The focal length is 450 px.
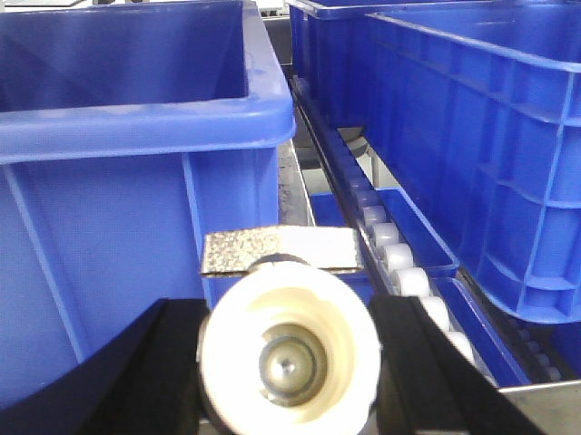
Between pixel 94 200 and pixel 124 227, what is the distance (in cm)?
1.8

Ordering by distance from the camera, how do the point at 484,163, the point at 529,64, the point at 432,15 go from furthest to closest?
the point at 432,15 > the point at 484,163 > the point at 529,64

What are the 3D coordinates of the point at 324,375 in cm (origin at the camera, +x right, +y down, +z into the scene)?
(0.9, 3.4, 8.7)

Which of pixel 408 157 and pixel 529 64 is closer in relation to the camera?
pixel 529 64

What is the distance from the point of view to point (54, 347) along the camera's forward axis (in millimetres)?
234

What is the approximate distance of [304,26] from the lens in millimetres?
689

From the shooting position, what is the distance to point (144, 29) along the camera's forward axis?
559 millimetres

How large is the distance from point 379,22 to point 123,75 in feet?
1.077

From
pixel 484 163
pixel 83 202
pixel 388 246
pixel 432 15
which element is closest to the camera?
pixel 83 202

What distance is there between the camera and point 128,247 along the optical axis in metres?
0.207

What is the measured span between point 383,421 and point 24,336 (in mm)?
209

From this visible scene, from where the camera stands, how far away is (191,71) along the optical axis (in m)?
0.587

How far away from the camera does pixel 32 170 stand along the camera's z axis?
0.599 ft

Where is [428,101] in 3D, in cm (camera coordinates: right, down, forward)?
(13.4, -8.6, 40.1)

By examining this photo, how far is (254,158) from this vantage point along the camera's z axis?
18.9cm

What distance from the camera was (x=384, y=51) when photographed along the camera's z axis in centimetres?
50.6

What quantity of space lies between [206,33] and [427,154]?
1.062 ft

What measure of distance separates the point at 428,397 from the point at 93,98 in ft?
2.004

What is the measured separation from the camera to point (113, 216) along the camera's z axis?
198 mm

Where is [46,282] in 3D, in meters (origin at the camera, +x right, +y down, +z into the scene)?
(-0.108, 0.040, 0.211)

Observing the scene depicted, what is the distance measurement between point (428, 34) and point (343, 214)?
195 millimetres

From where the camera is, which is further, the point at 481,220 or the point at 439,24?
the point at 439,24

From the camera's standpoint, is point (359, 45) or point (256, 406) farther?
point (359, 45)
